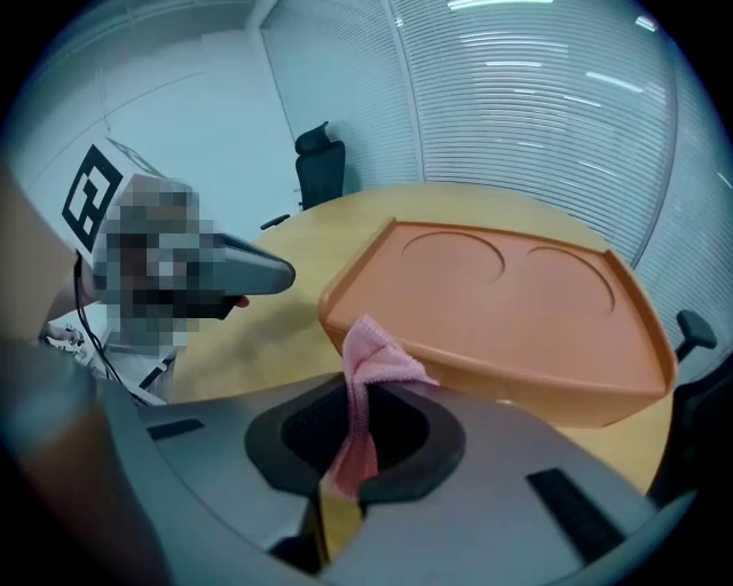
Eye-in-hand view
the spot at column 407, row 229 depth estimate	6.7 inches
est. distance the spot at column 261, row 198 to the spot at column 407, row 229	66.2 inches
the spot at column 333, row 197 z-depth	41.7 inches
distance between the spot at column 434, row 140 and the pink cloth at pixel column 369, row 367	38.0 inches
depth at the pink cloth at pixel column 369, row 367	3.6 inches
farther-by the spot at column 360, row 197 vs the spot at column 273, row 341	18.3 inches
the spot at column 333, row 197 to the spot at column 360, row 197 straight line	20.1 inches
